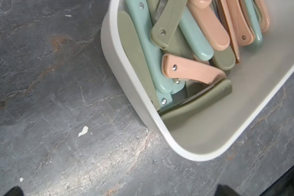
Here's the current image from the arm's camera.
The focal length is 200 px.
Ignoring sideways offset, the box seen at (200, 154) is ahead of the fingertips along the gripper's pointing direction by 60 mm.
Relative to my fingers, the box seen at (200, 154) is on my right.
